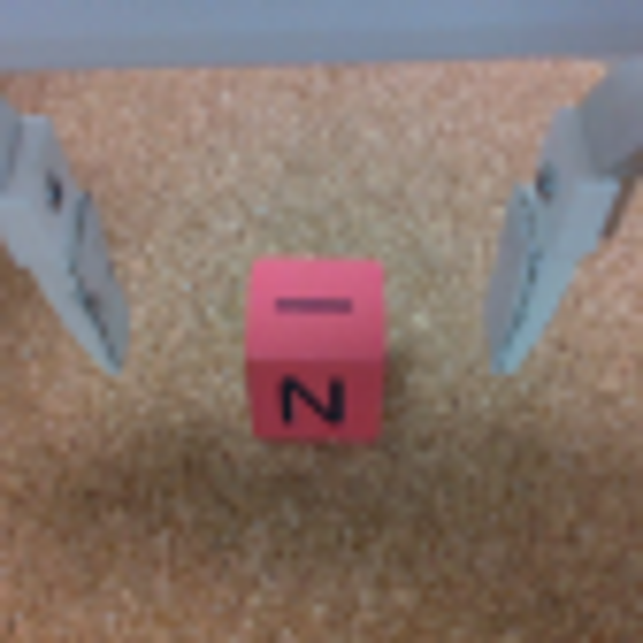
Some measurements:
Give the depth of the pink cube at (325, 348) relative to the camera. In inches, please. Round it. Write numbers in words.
Seven inches
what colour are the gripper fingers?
Light grey with a bluish tint
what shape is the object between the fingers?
It's a cube with slightly rounded edges.
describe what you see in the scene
A pinkish-red block with dark markings sits on a speckled brown, cork-like surface. Two open gripper fingers are on either side of it, not touching it. A blurry grey-blue band runs across the top of the view.
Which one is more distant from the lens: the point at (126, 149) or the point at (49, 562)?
The point at (126, 149)
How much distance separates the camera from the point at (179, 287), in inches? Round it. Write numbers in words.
Ten inches
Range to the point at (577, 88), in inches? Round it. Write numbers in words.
Twelve inches
